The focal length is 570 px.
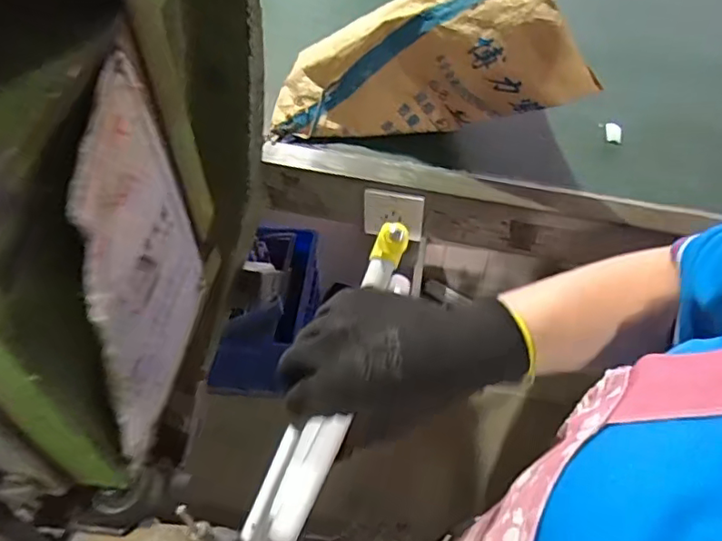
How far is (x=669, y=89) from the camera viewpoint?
125.9 centimetres

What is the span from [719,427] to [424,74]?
2.323 feet

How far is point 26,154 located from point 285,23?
1260 millimetres

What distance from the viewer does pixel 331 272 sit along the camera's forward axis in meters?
1.660

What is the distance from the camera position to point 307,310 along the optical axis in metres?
1.549

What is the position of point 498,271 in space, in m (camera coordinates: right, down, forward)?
(0.443, 0.002, 1.817)

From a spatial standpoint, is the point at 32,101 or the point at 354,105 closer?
the point at 32,101

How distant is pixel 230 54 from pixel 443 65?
62.6 cm

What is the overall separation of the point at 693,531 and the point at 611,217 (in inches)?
25.99

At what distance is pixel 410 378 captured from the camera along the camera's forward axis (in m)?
0.328

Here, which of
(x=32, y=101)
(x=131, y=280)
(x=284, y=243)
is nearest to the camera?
(x=32, y=101)

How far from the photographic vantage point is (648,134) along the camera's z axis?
2.944 ft

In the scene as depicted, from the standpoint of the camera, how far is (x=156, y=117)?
0.551ft

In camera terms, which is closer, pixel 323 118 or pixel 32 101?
pixel 32 101

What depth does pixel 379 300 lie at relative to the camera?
1.162 feet

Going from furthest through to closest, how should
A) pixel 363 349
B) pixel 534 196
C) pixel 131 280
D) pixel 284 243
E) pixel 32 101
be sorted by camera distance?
pixel 284 243, pixel 534 196, pixel 363 349, pixel 131 280, pixel 32 101

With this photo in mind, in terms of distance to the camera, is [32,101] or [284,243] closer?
[32,101]

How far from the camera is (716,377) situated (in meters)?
0.215

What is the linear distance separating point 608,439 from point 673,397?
0.031 metres

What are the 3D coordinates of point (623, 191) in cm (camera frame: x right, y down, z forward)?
(46.3, -14.0, 96.6)

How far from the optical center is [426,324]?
1.117ft

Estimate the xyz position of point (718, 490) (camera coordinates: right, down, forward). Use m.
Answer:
(0.120, 0.073, 0.190)

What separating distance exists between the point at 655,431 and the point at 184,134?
20.5 cm
